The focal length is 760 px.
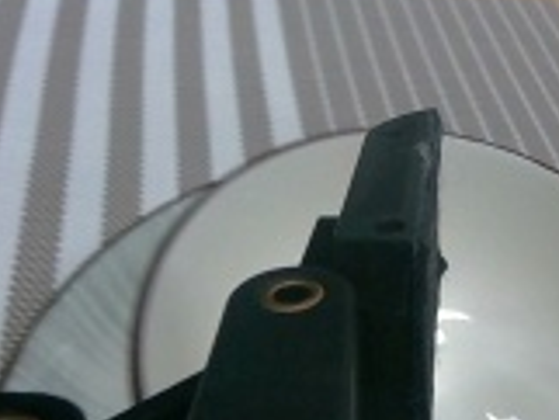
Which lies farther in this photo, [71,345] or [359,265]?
[71,345]

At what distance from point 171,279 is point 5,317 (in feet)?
0.310

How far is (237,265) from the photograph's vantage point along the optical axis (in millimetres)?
166

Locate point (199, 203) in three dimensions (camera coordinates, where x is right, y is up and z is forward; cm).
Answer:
(-1.5, 0.2, 16.3)

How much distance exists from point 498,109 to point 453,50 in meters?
0.044

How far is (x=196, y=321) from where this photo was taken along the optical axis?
15.2 centimetres

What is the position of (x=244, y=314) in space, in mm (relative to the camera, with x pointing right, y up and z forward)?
(-3, -9, 71)

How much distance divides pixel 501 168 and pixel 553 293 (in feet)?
0.109

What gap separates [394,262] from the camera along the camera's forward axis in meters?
0.076

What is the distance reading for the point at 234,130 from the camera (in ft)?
0.953

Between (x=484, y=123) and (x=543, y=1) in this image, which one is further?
(x=543, y=1)

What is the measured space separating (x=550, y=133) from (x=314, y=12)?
12.4 centimetres

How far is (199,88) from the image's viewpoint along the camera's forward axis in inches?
12.06

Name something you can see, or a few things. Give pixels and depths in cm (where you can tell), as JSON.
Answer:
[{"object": "small white bowl", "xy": [519, 407]}, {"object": "white plate", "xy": [74, 338], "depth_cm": 19.6}]

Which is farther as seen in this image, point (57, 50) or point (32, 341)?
point (57, 50)

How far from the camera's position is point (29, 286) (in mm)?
237

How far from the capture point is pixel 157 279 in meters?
0.150

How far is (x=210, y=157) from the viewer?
10.97 inches
